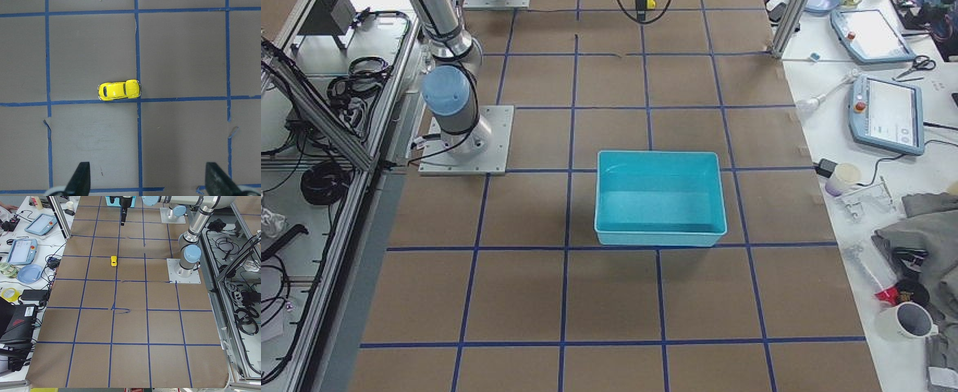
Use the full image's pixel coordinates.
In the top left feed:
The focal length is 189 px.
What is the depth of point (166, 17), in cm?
50.4
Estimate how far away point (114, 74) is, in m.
0.508
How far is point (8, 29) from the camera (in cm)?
50.3
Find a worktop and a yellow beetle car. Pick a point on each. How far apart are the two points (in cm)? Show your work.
Worktop: at (183, 53), depth ≈ 50.6 cm
Yellow beetle car: at (119, 90), depth ≈ 46.8 cm
Offset across the image ≈ 19.7 cm
Depth offset = 50.6 - 46.8 = 3.8 cm
Straight-line distance = √(offset across the image² + depth offset²) = √(19.7² + 3.8²) = 20.1 cm
